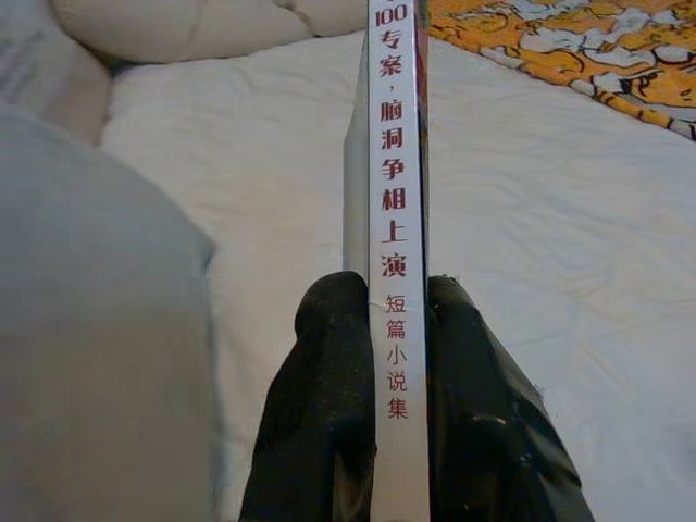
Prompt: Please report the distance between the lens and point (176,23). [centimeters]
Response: 88.1 centimeters

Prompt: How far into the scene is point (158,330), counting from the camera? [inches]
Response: 8.9 inches

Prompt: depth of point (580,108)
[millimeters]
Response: 650 millimeters

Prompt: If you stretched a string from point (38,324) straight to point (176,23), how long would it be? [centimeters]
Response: 90.5 centimeters

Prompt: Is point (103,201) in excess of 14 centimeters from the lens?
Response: yes

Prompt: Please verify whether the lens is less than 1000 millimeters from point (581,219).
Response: yes

